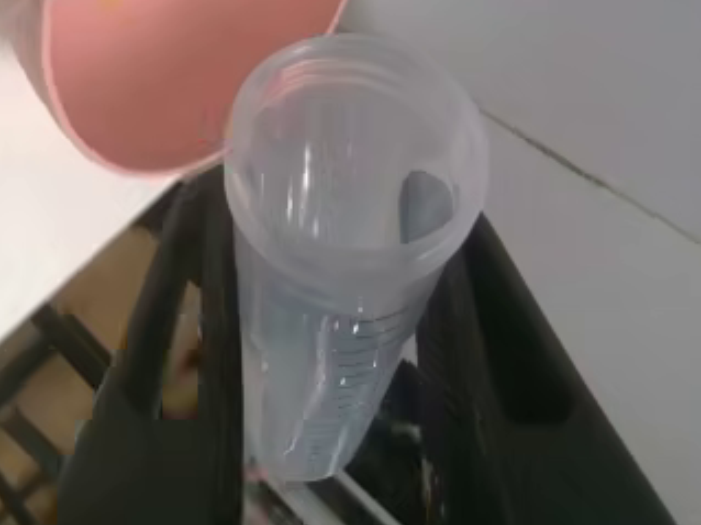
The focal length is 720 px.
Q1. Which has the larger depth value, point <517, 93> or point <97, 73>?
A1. point <517, 93>

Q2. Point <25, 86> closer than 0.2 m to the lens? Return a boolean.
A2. False

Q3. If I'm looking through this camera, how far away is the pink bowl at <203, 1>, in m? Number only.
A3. 0.298

